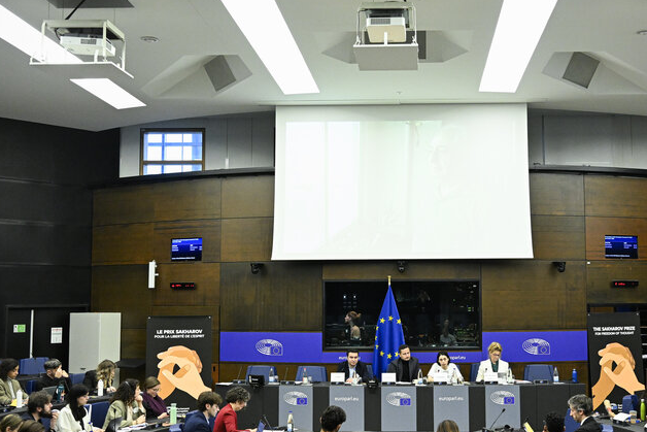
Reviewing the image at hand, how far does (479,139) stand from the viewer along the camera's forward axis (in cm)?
1271

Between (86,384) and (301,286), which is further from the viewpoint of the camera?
(301,286)

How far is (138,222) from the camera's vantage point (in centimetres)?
1445

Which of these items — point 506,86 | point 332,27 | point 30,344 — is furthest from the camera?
point 30,344

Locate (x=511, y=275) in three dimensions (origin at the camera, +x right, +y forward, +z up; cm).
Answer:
(340, 1267, -108)

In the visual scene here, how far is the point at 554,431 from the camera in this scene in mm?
5868

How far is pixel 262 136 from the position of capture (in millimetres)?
14161

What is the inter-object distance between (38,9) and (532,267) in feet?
28.6

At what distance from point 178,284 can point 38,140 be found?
3.95 m

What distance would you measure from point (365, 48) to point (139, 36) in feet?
12.1

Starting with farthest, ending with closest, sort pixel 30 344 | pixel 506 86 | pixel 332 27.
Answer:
pixel 30 344, pixel 506 86, pixel 332 27

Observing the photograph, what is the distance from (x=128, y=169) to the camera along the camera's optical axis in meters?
15.0

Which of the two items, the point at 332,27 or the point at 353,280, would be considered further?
the point at 353,280

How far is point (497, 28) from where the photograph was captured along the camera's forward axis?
9.17m

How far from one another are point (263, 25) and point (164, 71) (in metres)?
2.46

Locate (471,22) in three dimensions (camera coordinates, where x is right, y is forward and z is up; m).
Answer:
(1.84, 8.83, 2.40)

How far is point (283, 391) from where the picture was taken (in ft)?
34.4

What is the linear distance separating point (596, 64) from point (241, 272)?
23.5 feet

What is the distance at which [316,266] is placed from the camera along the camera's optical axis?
13221mm

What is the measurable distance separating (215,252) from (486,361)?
18.2 ft

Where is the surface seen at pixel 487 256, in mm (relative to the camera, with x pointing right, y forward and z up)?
(2918, 12497, -711)

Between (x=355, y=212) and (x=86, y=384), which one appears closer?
(x=86, y=384)

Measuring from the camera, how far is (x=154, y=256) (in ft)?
46.5
